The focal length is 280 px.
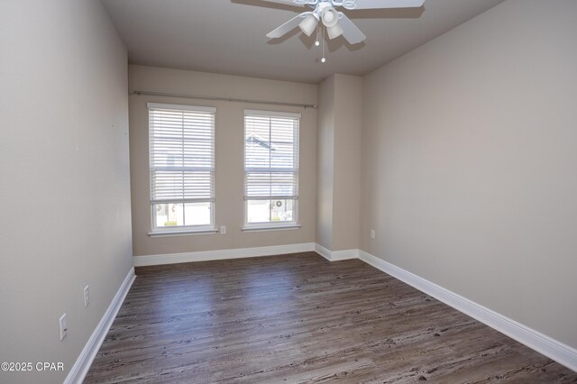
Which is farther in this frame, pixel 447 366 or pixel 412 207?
pixel 412 207

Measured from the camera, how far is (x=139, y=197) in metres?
3.84

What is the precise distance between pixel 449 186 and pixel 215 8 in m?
2.77

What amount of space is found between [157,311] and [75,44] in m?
2.25

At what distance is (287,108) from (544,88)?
3.08m

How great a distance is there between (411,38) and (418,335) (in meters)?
2.88

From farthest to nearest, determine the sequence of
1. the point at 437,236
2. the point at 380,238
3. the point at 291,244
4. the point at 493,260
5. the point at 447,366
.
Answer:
1. the point at 291,244
2. the point at 380,238
3. the point at 437,236
4. the point at 493,260
5. the point at 447,366

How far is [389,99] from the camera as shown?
3680 millimetres

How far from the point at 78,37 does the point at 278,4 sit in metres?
1.43

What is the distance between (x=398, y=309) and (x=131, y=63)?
14.3 feet

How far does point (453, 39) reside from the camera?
2.76 meters

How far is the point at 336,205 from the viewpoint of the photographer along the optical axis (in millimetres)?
4188

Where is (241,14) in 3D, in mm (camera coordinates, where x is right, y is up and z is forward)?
(-430, 1608, 2561)

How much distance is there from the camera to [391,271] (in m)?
3.67

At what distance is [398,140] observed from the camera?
3.53m

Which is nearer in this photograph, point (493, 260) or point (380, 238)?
point (493, 260)

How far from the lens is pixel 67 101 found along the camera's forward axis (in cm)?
168

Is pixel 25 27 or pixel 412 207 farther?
pixel 412 207

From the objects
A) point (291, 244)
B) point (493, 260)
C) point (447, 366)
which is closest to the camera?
point (447, 366)

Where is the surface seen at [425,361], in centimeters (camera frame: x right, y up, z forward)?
(97, -121, 200)

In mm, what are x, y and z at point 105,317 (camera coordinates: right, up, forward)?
(-1493, -1029, 2307)

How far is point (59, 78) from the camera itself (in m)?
1.60

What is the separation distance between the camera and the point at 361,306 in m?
2.81
